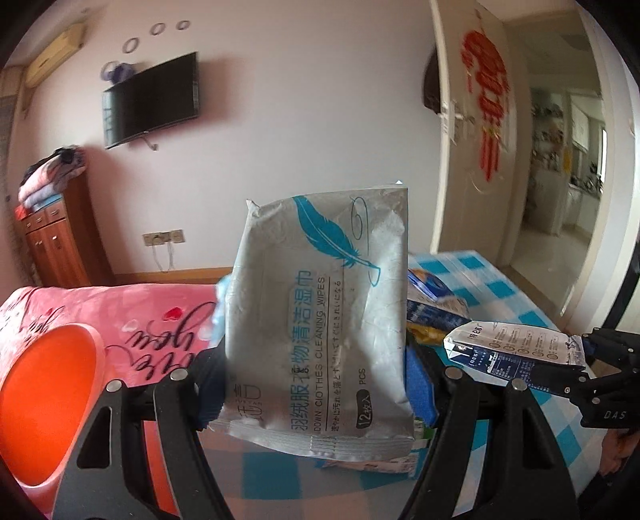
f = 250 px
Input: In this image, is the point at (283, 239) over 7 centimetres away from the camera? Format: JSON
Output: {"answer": true}
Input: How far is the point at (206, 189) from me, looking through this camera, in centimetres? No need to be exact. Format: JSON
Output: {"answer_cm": 135}
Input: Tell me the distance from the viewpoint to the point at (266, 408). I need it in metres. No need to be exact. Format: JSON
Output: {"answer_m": 0.08}
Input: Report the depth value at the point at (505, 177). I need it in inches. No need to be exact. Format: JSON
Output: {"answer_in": 46}
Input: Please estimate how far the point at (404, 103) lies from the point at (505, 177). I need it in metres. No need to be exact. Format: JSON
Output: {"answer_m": 0.81}
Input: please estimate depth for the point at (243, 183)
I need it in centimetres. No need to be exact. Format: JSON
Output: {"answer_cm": 136}
